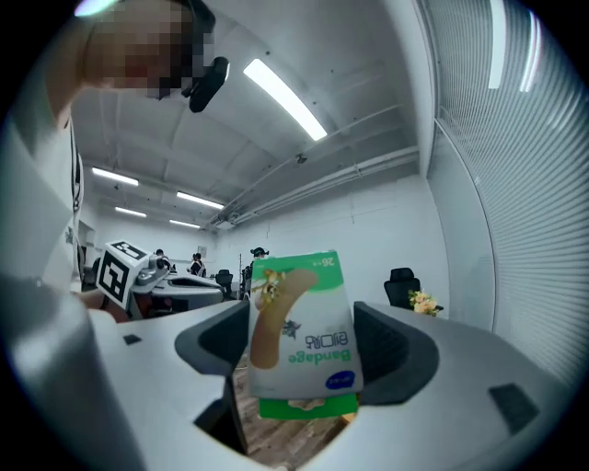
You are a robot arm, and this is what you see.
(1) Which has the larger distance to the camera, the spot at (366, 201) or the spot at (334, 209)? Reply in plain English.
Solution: The spot at (334, 209), I'd say.
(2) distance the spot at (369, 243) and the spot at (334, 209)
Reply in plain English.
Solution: roughly 102 centimetres
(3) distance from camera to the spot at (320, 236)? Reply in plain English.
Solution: Somewhere near 295 centimetres.
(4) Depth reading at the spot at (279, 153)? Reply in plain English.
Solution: Looks like 295 centimetres.
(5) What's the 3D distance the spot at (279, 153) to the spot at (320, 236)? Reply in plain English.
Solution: Somewhere around 216 centimetres.
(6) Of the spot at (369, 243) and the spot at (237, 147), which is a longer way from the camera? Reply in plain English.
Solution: The spot at (237, 147) is farther.
